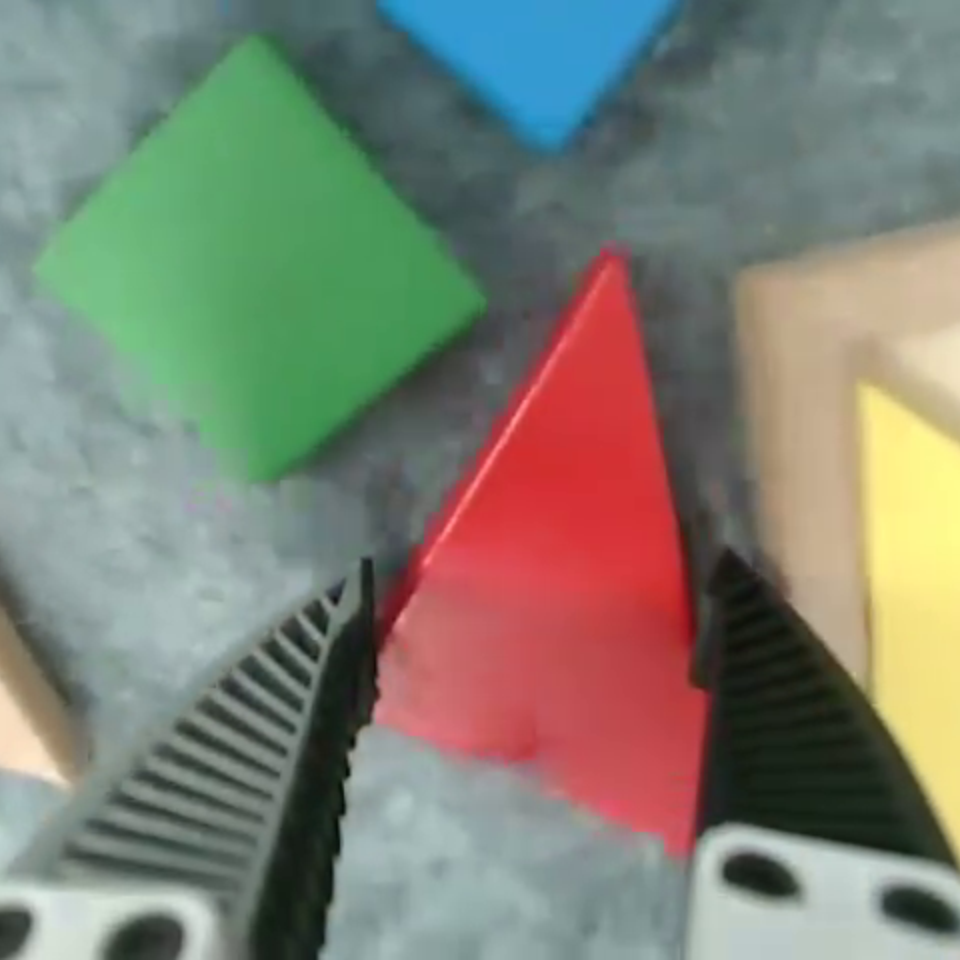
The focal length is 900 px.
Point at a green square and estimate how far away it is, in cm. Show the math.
Location: (247, 259)
Edge pixels: (138, 146), (382, 390)
Apparent span = sqrt((382 - 138)**2 + (390 - 146)**2) = 345 px
Actual span ~ 3.4 cm
Distance = focal length * actual span / apparent span = 900 * 3.4 / 345 = 8.9 cm
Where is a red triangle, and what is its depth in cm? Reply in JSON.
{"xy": [541, 625], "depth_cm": 11.4}
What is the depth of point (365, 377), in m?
0.097
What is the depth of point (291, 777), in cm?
8.6
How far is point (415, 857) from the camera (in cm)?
13.9
